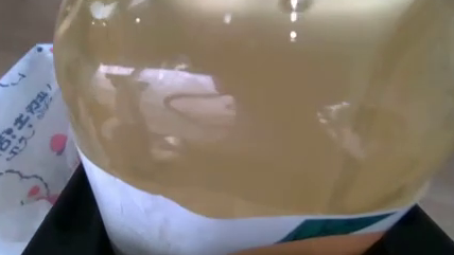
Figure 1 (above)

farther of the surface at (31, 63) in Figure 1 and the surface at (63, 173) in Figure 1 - the surface at (63, 173) in Figure 1
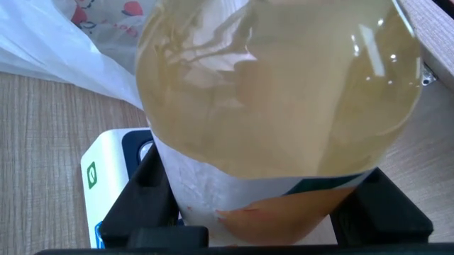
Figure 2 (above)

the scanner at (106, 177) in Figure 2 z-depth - 16.4cm
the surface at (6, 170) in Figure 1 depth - 41.6cm
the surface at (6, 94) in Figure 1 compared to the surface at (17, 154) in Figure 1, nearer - the surface at (6, 94) in Figure 1
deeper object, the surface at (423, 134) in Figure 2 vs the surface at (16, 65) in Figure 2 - the surface at (423, 134) in Figure 2
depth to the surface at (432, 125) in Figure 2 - 32.2cm
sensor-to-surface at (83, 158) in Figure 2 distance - 19.3cm
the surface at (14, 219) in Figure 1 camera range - 39.3cm
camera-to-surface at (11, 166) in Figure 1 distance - 41.9cm
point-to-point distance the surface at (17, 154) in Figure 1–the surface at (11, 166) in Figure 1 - 1.7cm
